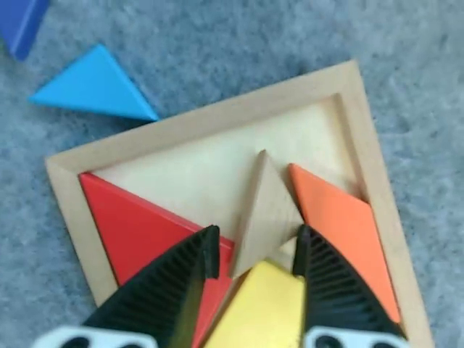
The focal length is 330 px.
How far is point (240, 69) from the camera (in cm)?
12.8
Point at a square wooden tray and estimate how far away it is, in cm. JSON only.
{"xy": [338, 148], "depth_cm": 12.9}
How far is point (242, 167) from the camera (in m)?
0.128
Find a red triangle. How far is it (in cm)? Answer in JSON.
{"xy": [138, 230], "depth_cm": 12.2}
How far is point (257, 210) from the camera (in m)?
0.122
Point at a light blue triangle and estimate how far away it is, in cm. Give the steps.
Position in the image: (94, 85)
Opposite edges: (93, 111), (103, 45)
Apparent size = √((103 − 93)² + (111 − 45)²) = 67 px
Physical size ≈ 2.4 cm
Distance from the camera = focal length × physical size ÷ apparent size = 330 × 2.4 ÷ 67 = 11.8 cm
